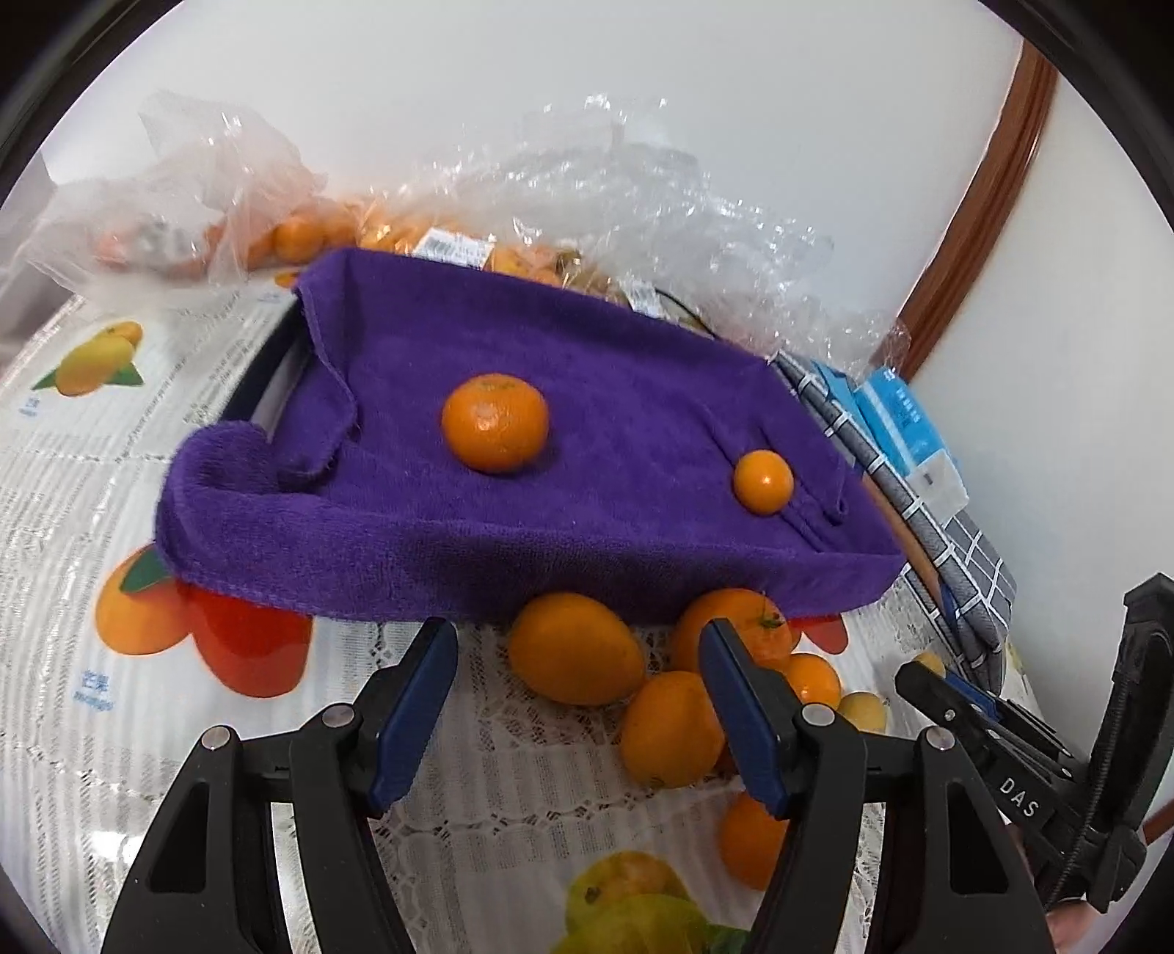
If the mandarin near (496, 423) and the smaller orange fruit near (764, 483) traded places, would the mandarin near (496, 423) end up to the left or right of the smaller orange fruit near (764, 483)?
right
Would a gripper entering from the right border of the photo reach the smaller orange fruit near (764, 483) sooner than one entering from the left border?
yes
